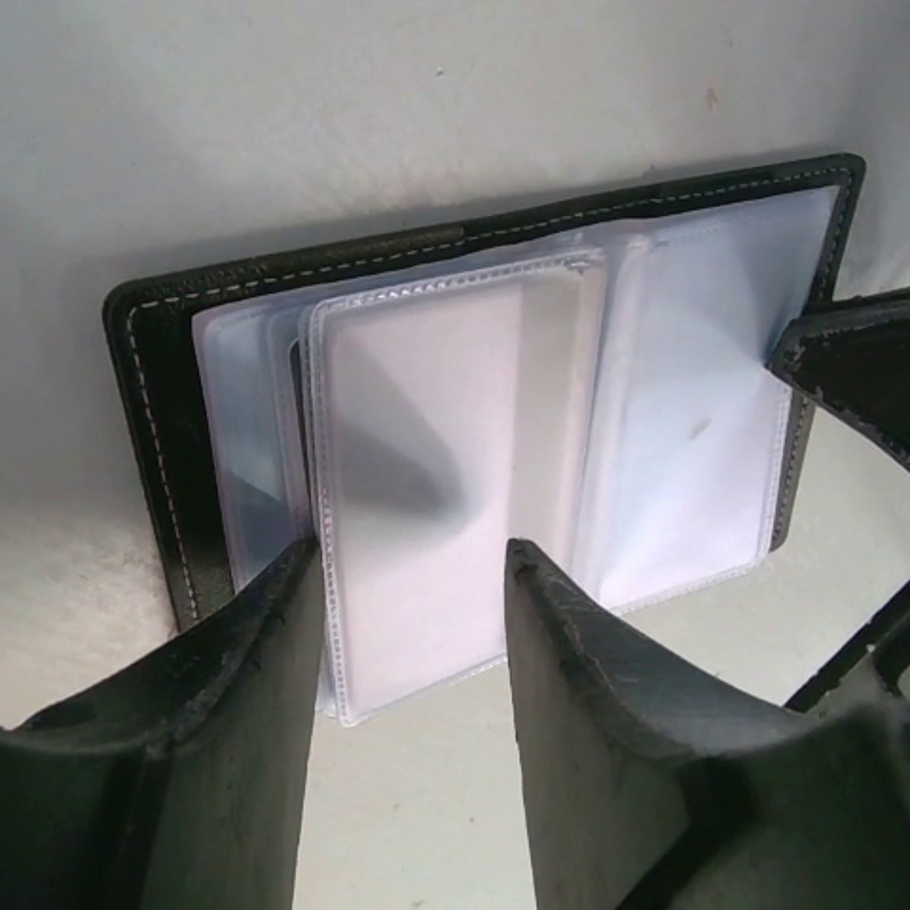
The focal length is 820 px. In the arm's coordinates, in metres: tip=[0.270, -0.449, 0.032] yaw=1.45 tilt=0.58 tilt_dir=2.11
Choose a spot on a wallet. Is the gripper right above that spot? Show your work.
Wallet: pixel (431, 393)
Where the gripper would land: (378, 514)
Offset right in the image ≈ 0.012 m
Offset up in the image ≈ 0.025 m
Image right, in the arm's axes = (cos(yaw), sin(yaw)) = (cos(1.45), sin(1.45)) = (0.121, 0.993)
Image up, in the arm's axes = (-sin(yaw), cos(yaw)) = (-0.993, 0.121)
Move = offset right * image right + offset up * image up = 0.012 * (0.121, 0.993) + 0.025 * (-0.993, 0.121) = (-0.023, 0.015) m
Goal = tip + move = (0.270, -0.449) + (-0.023, 0.015) = (0.247, -0.434) m
Length of the move = sqrt((-0.023)^2 + 0.015^2) = 0.027 m
Lined up (within 0.02 m)? 0.027 >= 0.02, so no
